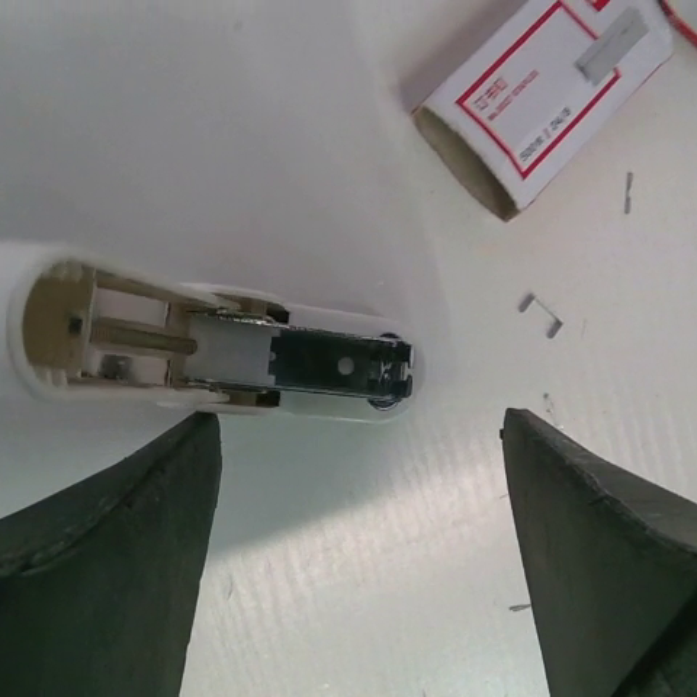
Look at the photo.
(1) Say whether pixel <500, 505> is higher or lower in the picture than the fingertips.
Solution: lower
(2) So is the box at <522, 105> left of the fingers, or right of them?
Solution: right
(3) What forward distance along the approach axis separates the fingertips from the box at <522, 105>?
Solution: about 6.6 centimeters
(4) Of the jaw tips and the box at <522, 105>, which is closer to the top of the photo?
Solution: the box at <522, 105>
